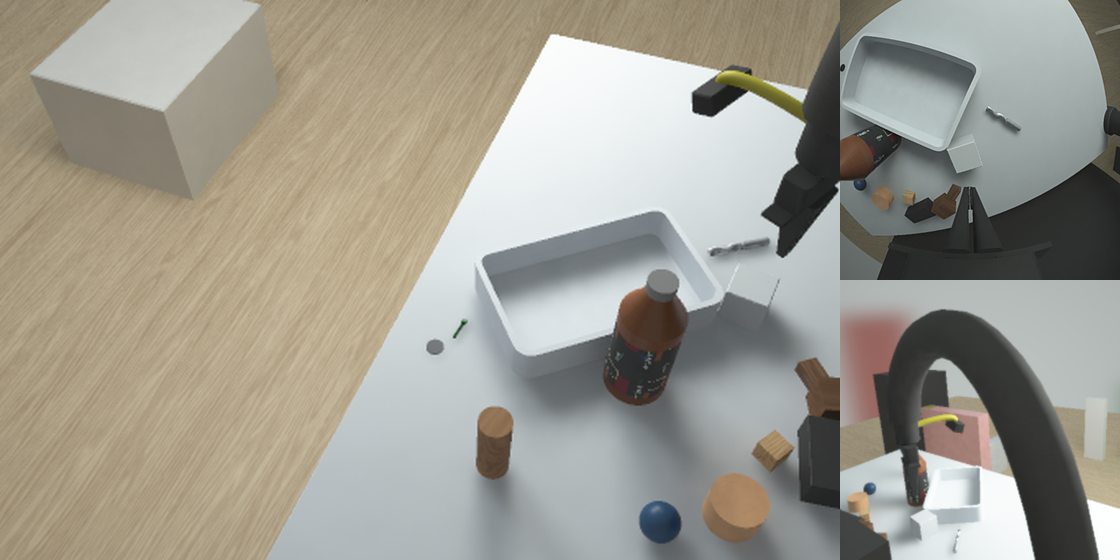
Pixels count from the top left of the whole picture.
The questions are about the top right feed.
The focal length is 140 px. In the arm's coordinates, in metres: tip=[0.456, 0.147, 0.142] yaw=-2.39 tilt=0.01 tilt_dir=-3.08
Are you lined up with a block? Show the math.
Block: pixel (954, 191)
Going straight down, the gripper lands at: (967, 166)
Error right in the image ≈ -0.026 m
Error up in the image ≈ -0.086 m
Image right, in the arm's axes = (cos(yaw), sin(yaw)) = (cos(-2.39), sin(-2.39)) = (-0.731, -0.683)
Image up, in the arm's axes = (-sin(yaw), cos(yaw)) = (0.683, -0.731)
Move = error right × image right + error up × image up = -0.026 × (-0.731, -0.683) + (-0.086) × (0.683, -0.731) = (-0.040, 0.081) m
New position = tip + move = (0.456, 0.147) + (-0.040, 0.081) = (0.416, 0.228) m
Distance to move = √((-0.040)² + 0.081²) = 0.090 m
Lined up (within 0.02 m)? 0.090 ≥ 0.02, so no
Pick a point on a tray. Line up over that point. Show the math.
Tray: pixel (909, 87)
Going straight down, the gripper lands at: (967, 166)
Error right in the image ≈ -0.114 m
Error up in the image ≈ 0.133 m
Image right, in the arm's axes = (cos(yaw), sin(yaw)) = (cos(-2.39), sin(-2.39)) = (-0.731, -0.683)
Image up, in the arm's axes = (-sin(yaw), cos(yaw)) = (0.683, -0.731)
Move = error right × image right + error up × image up = -0.114 × (-0.731, -0.683) + 0.133 × (0.683, -0.731) = (0.174, -0.019) m
New position = tip + move = (0.456, 0.147) + (0.174, -0.019) = (0.630, 0.128) m
Distance to move = √(0.174² + (-0.019)²) = 0.175 m
Lined up before the move (within 0.02 m)? 0.175 ≥ 0.02, so no
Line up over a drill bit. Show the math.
Drill bit: pixel (1006, 120)
Going straight down, the gripper lands at: (967, 166)
Error right in the image ≈ 0.069 m
Error up in the image ≈ 0.074 m
Image right, in the arm's axes = (cos(yaw), sin(yaw)) = (cos(-2.39), sin(-2.39)) = (-0.731, -0.683)
Image up, in the arm's axes = (-sin(yaw), cos(yaw)) = (0.683, -0.731)
Move = error right × image right + error up × image up = 0.069 × (-0.731, -0.683) + 0.074 × (0.683, -0.731) = (0.000, -0.101) m
New position = tip + move = (0.456, 0.147) + (0.000, -0.101) = (0.456, 0.046) m
Distance to move = √(0.000² + (-0.101)²) = 0.101 m
Lined up before the move (within 0.02 m)? 0.101 ≥ 0.02, so no
